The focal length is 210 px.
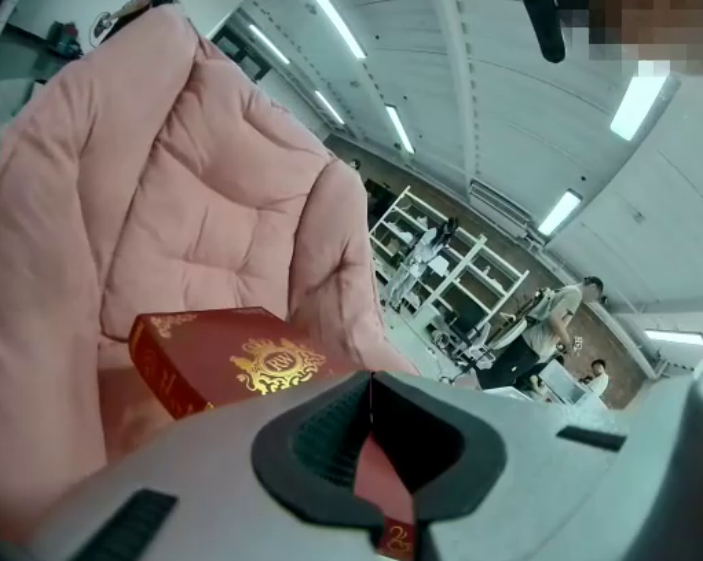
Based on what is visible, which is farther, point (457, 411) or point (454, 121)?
point (454, 121)

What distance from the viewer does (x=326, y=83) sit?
371.6 cm

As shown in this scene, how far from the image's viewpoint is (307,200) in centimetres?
50.8

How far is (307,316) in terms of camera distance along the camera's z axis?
18.04 inches

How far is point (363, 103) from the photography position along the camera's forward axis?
3640mm

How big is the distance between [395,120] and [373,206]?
198.4 centimetres

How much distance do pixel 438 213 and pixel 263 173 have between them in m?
4.220

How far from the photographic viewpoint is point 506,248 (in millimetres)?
3442

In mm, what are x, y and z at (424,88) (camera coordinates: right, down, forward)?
(1022, -2869, 2281)

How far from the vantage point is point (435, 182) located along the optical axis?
4217 mm

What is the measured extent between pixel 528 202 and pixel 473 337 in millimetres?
2556

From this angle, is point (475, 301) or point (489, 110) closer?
point (489, 110)

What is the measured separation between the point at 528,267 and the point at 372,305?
172.20 inches

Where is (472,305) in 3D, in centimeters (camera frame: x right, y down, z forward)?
(217.5, 47.6, 336.9)

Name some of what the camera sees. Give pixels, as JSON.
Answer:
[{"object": "book", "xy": [229, 366]}]

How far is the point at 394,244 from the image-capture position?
14.174 ft

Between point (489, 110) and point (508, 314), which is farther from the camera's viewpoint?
point (508, 314)

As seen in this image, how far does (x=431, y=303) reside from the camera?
3657 millimetres
